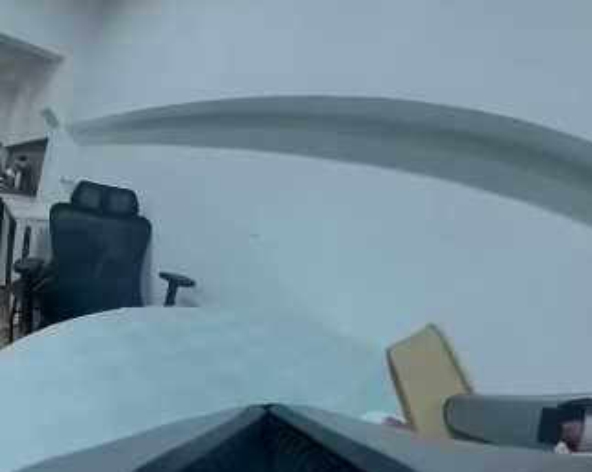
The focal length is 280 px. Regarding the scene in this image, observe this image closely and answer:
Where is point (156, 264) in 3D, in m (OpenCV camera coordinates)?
(-0.736, 0.139, 1.342)

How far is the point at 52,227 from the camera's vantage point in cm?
101.8

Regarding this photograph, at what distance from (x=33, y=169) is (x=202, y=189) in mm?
3445

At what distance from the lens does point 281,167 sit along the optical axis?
3.524 feet

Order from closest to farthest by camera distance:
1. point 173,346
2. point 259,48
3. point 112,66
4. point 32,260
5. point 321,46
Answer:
point 173,346 → point 32,260 → point 321,46 → point 259,48 → point 112,66

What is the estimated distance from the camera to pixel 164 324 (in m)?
0.589

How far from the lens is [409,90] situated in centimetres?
73.7

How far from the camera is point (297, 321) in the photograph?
912mm

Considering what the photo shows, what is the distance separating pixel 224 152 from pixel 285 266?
1.965 ft

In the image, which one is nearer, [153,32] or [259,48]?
[259,48]

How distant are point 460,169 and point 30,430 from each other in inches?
43.86

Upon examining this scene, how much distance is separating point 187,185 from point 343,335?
3.256 feet

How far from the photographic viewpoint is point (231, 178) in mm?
1175

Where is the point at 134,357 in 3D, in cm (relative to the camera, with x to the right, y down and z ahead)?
(-29.6, 22.3, 42.4)

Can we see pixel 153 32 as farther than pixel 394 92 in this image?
Yes

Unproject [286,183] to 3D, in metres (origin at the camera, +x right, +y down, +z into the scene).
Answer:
(-0.033, -0.199, 1.053)

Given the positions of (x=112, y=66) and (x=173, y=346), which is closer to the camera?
(x=173, y=346)

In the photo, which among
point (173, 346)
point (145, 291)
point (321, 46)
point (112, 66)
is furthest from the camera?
point (112, 66)

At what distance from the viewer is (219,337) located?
2.056ft

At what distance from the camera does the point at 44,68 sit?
3.165 m

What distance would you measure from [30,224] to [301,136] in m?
1.621

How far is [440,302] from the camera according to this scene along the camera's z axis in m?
0.779

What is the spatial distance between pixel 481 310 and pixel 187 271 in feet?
3.819
